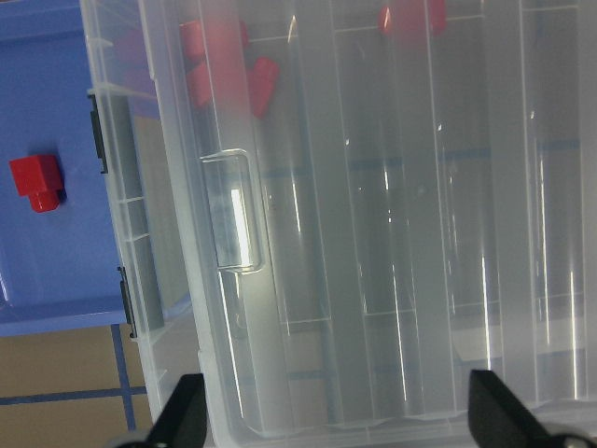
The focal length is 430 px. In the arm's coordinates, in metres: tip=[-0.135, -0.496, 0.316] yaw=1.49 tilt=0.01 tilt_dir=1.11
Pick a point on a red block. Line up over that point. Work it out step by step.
Red block: pixel (35, 173)
Spot straight below the gripper: (312, 245)
Error right in the image ≈ -0.278 m
Error up in the image ≈ 0.083 m
Image right, in the arm's axes = (cos(yaw), sin(yaw)) = (cos(1.49), sin(1.49)) = (0.081, 0.997)
Image up, in the arm's axes = (-sin(yaw), cos(yaw)) = (-0.997, 0.081)
Move = error right · image right + error up · image up = -0.278 · (0.081, 0.997) + 0.083 · (-0.997, 0.081) = (-0.105, -0.270) m
Target = tip + move = (-0.135, -0.496) + (-0.105, -0.270) = (-0.240, -0.766) m
Distance to move = √((-0.105)² + (-0.270)²) = 0.290 m
Lined up to begin with (within 0.02 m)? 0.290 ≥ 0.02, so no
